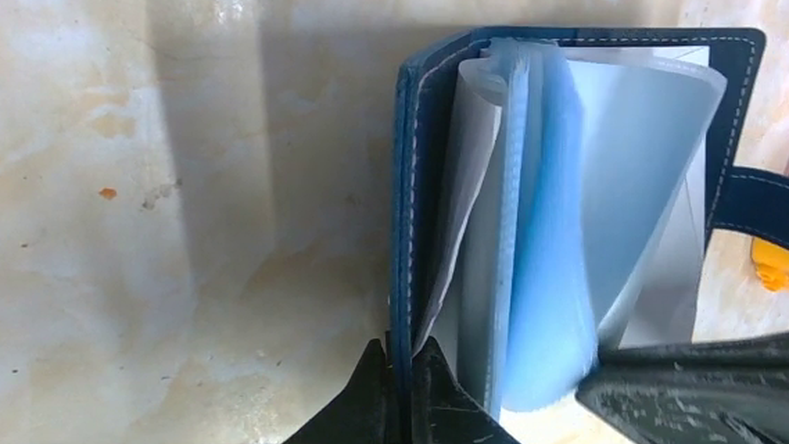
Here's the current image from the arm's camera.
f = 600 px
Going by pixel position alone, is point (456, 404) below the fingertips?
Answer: yes
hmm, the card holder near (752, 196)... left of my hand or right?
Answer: right
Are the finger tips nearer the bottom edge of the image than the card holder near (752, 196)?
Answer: yes
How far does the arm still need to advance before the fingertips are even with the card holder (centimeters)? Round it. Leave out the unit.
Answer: 6
